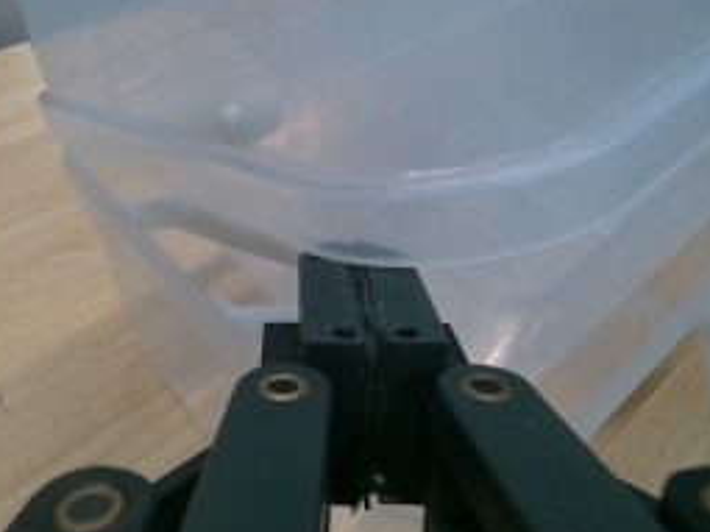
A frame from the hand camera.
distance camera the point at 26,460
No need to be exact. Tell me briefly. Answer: The depth is 22 cm.
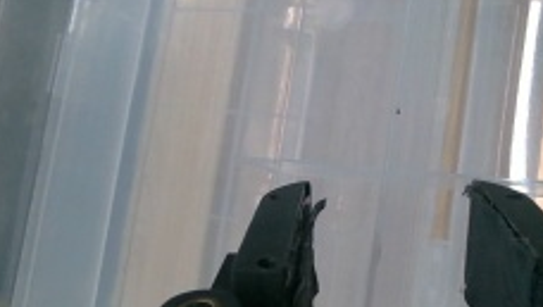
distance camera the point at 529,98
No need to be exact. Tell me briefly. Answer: The depth is 28 cm.
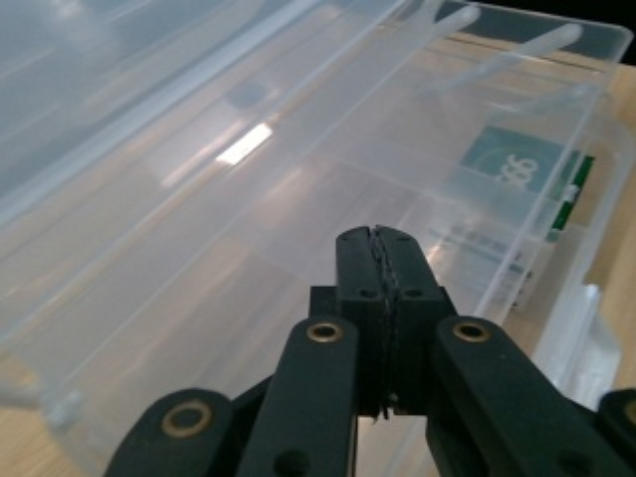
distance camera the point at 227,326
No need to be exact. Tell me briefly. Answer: The depth is 33 cm.
